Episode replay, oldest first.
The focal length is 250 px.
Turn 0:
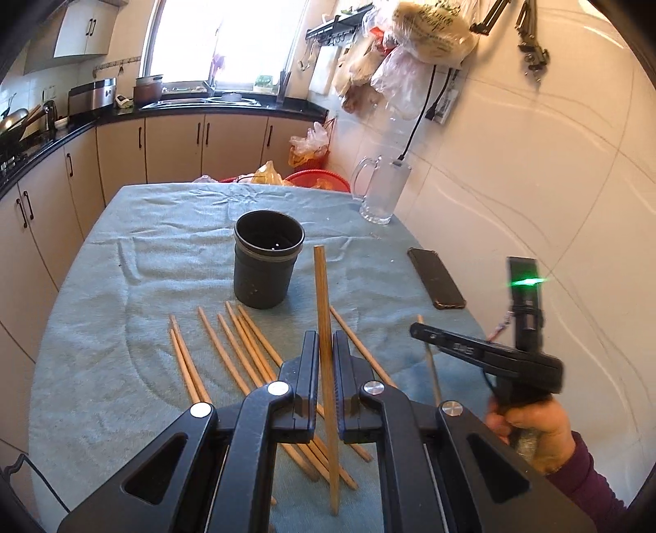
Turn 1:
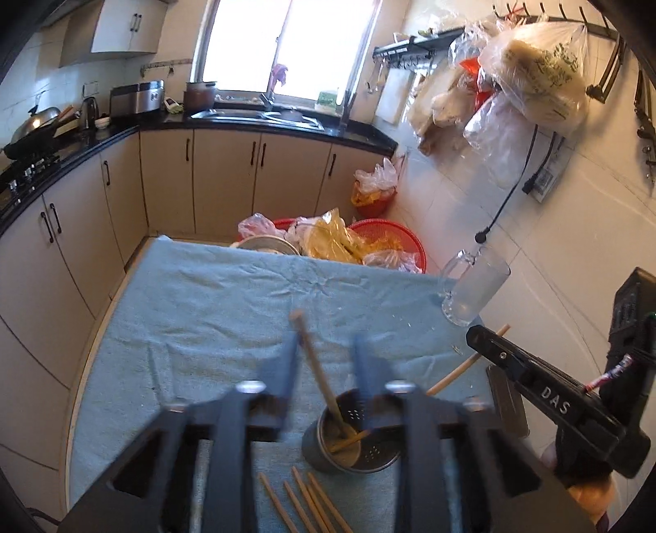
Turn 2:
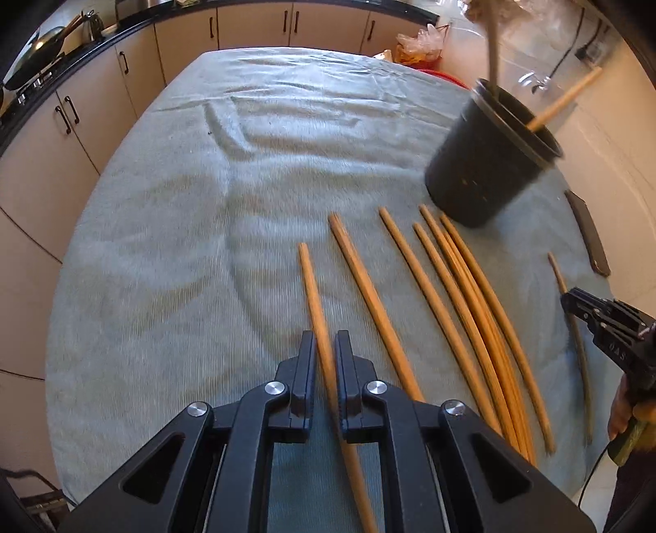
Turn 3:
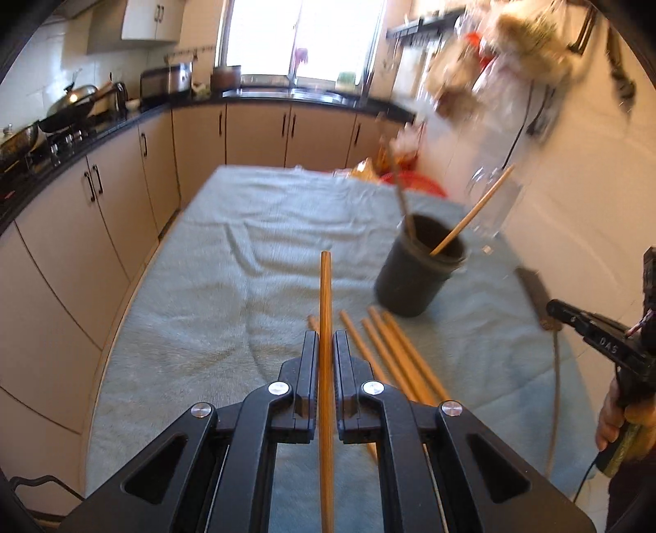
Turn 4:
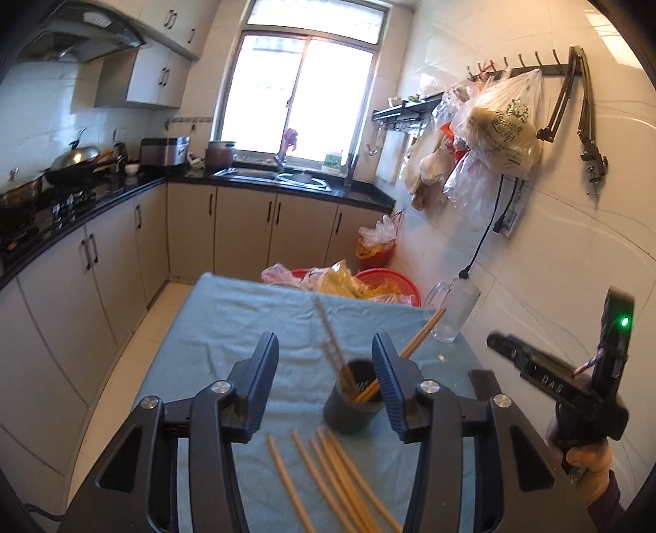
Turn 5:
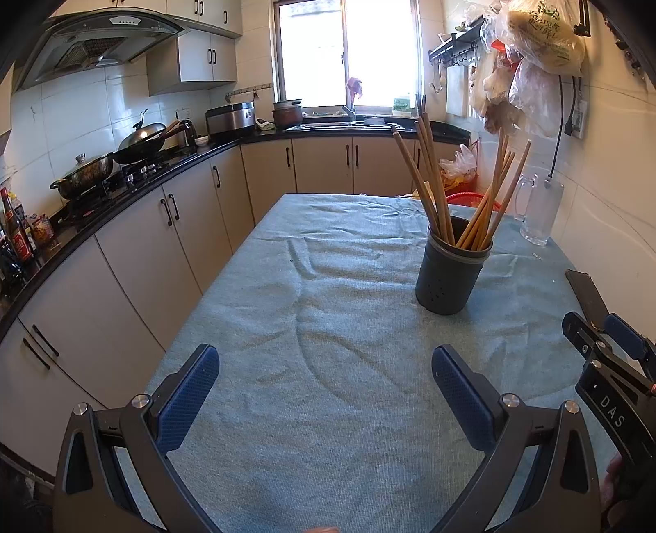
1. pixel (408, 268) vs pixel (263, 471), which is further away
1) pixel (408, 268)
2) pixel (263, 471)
1
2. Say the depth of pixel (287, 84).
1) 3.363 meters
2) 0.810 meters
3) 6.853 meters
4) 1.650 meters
4
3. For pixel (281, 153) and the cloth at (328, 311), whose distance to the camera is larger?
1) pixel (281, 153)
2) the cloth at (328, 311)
1
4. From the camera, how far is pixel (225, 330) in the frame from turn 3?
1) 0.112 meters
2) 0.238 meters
2
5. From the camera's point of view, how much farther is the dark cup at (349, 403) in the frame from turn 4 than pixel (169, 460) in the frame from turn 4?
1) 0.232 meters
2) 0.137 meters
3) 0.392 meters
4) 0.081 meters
1
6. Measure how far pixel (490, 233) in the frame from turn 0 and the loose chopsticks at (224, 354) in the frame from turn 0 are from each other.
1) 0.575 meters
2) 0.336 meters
1
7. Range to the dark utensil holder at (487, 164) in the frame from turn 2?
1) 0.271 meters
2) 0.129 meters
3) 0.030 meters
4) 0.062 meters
2
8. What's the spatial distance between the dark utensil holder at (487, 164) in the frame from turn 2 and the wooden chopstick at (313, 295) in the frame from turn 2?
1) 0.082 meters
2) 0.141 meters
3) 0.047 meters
2
